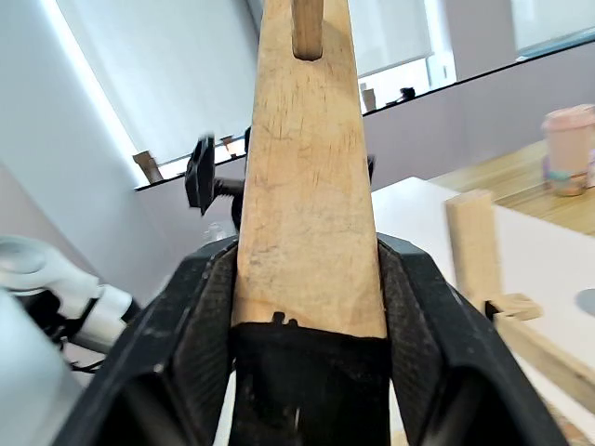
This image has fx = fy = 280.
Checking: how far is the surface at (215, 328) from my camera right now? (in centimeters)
roughly 6.4 centimeters
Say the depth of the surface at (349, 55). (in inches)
roughly 4.4 inches
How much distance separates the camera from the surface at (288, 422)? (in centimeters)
roughly 6.9 centimeters
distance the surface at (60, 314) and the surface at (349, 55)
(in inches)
roughly 16.2 inches
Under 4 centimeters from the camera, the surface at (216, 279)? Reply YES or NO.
NO
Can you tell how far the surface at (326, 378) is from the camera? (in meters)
roughly 0.070 meters
